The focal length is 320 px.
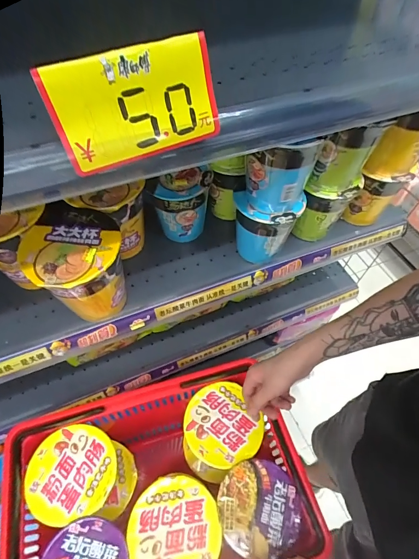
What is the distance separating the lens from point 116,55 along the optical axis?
230 mm

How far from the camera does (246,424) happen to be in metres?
0.594

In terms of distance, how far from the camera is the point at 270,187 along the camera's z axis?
1.361ft

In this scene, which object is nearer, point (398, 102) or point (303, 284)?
point (398, 102)

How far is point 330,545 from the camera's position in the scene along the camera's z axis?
470 millimetres

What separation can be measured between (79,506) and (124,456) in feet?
0.467

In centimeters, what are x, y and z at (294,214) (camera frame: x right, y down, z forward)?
(12.1, -9.2, 45.4)

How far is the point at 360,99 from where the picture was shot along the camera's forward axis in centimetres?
33.0

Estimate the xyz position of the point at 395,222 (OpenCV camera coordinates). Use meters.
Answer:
(0.348, -0.106, 0.600)

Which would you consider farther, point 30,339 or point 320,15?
point 320,15

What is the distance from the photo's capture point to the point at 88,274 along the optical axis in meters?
0.366

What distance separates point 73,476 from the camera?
0.541 meters

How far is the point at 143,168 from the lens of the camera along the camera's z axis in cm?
27.8

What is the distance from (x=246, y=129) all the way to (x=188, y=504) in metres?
0.557

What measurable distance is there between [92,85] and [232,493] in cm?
59.2

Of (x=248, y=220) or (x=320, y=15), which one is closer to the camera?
(x=248, y=220)

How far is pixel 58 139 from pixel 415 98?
1.250 ft

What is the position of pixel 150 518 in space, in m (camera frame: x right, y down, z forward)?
(-0.094, 0.381, 0.511)

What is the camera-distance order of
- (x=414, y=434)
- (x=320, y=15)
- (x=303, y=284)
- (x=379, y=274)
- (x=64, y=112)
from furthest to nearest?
(x=379, y=274)
(x=303, y=284)
(x=320, y=15)
(x=414, y=434)
(x=64, y=112)

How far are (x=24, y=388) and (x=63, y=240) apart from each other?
0.419 meters

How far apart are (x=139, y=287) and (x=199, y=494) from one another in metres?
0.355

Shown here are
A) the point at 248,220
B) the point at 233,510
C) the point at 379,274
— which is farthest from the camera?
the point at 379,274

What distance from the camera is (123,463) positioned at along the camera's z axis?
64.8cm
